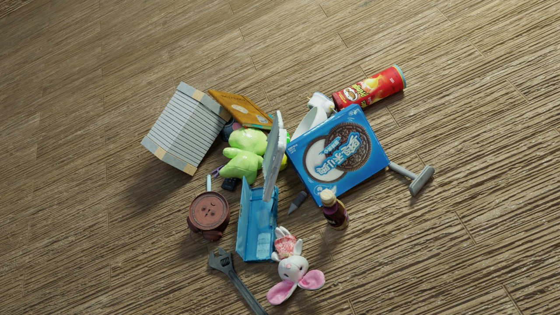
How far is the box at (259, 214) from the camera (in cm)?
113.1
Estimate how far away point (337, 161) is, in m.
1.08
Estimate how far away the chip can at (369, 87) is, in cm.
125.0
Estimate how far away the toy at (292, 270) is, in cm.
104.6
